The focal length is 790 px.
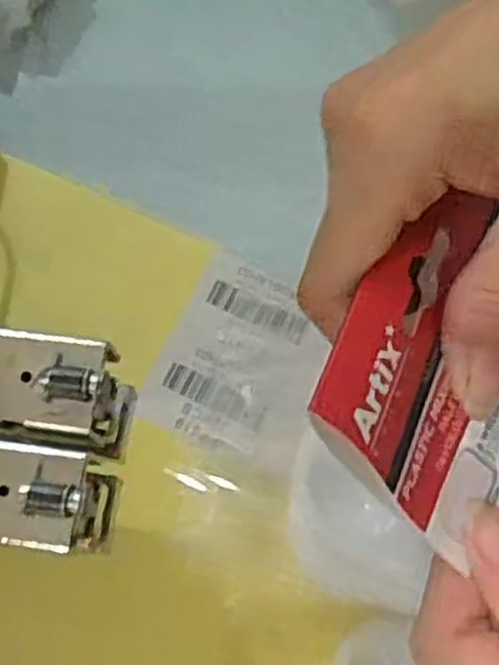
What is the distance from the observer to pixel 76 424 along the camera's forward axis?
0.669 feet

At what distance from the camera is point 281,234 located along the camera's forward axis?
0.344 m

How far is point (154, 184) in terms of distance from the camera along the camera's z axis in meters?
0.355

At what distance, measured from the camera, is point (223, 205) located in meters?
0.350

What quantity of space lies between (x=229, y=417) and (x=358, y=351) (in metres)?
0.151

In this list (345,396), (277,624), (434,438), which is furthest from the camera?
(277,624)

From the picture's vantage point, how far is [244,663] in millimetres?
297

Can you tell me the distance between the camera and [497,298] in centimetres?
19.2

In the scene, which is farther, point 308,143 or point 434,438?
point 308,143

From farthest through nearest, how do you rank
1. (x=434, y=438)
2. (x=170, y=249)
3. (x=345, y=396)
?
1. (x=170, y=249)
2. (x=434, y=438)
3. (x=345, y=396)

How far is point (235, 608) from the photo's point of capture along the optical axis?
11.80 inches

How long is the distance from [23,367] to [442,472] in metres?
0.109

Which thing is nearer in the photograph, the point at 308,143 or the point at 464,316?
the point at 464,316

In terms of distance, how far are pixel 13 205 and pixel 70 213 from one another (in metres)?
0.025

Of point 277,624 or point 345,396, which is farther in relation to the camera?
point 277,624

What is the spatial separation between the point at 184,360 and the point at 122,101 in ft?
0.424

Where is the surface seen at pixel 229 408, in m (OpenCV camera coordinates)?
(-0.009, 0.031, 0.322)

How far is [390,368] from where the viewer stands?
0.593ft

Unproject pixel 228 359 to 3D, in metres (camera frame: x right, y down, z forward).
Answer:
(-0.009, 0.011, 0.329)

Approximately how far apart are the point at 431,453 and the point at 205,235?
0.598 feet

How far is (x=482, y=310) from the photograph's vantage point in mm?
193

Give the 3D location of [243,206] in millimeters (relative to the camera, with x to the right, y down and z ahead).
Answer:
(-3, -56, 350)

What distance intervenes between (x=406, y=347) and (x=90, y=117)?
23.0 centimetres
